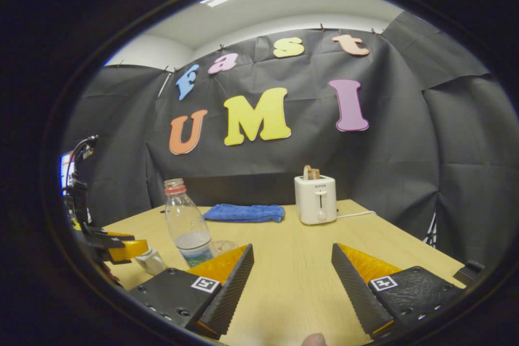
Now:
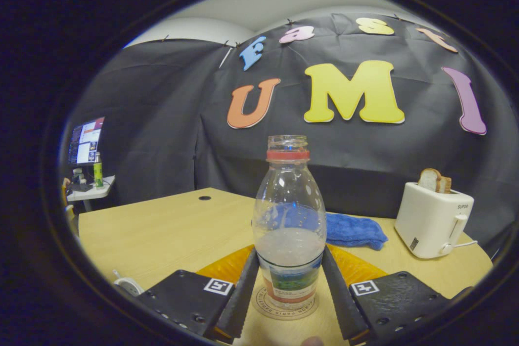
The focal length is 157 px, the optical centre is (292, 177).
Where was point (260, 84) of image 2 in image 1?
[192, 115]
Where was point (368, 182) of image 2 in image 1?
[271, 181]
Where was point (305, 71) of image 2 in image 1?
[224, 104]
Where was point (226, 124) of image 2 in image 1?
[168, 151]
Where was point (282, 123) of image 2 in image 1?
[210, 147]
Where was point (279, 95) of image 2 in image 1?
[206, 124]
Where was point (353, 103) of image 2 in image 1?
[256, 128]
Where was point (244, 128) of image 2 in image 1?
[183, 154]
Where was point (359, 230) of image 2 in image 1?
[266, 212]
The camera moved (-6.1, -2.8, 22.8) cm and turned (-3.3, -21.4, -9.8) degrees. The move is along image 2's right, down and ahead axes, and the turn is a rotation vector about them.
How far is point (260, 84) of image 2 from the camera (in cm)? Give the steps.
In image 1: (192, 115)
Lens distortion: too large to triangulate
Depth by eye: about 60.3 cm
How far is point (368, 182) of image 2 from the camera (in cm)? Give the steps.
In image 1: (271, 181)
Lens distortion: too large to triangulate
Depth by eye: about 41.6 cm
